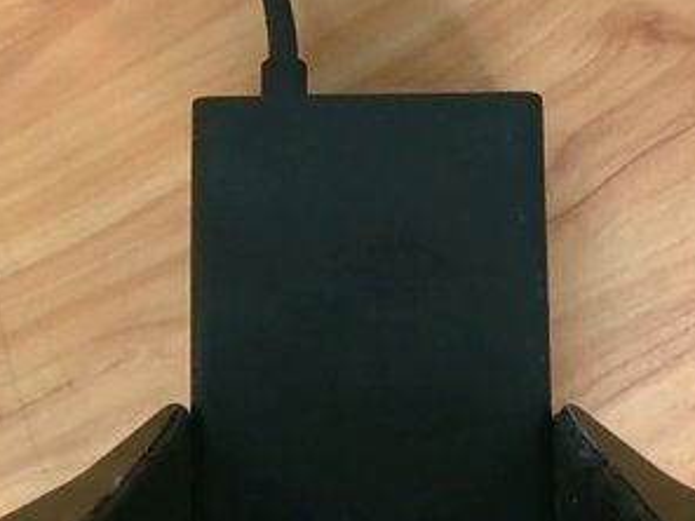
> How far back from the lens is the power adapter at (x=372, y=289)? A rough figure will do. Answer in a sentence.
I'd estimate 141 millimetres.
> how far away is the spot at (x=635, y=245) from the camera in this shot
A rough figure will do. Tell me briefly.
Depth: 183 millimetres.
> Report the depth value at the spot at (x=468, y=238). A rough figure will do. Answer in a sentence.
The camera is 142 millimetres from the spot at (x=468, y=238).
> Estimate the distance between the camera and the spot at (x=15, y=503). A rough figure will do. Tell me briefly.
Approximately 202 millimetres.
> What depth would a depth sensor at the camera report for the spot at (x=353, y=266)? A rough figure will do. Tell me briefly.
Roughly 142 millimetres.
